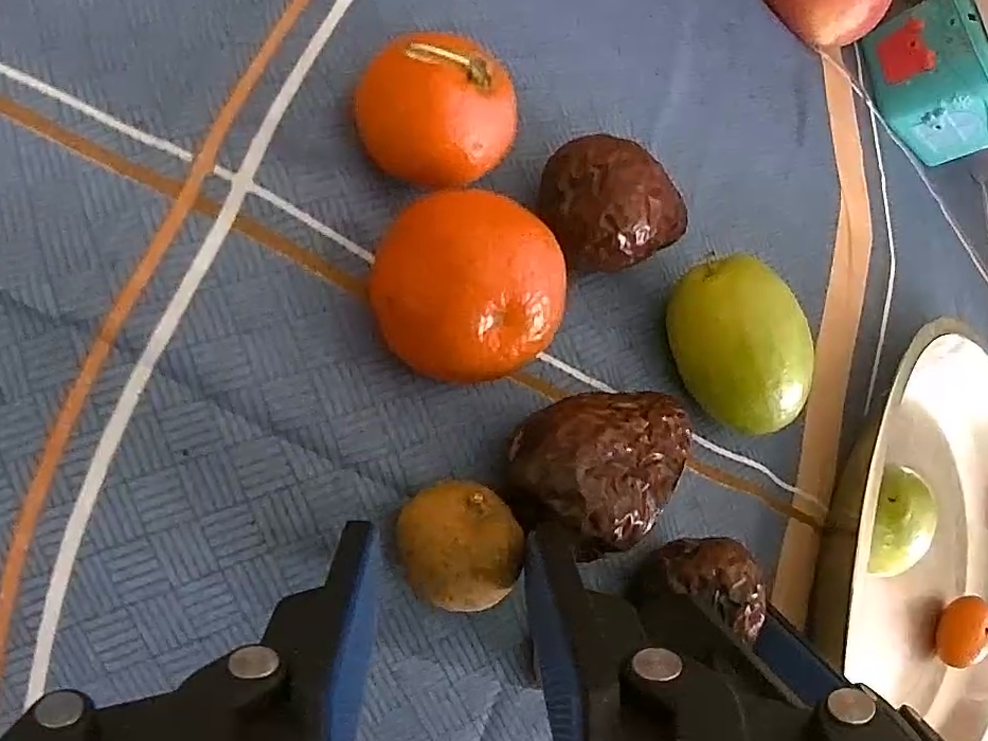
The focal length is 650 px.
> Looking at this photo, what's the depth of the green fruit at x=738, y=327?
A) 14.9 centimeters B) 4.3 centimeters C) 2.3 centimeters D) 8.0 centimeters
A
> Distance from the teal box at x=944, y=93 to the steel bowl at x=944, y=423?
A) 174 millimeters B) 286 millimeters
A
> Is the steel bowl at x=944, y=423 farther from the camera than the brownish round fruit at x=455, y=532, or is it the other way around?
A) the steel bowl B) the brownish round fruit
A
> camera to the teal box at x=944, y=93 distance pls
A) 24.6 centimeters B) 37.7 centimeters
A
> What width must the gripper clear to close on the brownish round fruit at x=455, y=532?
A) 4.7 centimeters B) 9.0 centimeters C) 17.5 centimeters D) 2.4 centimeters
D
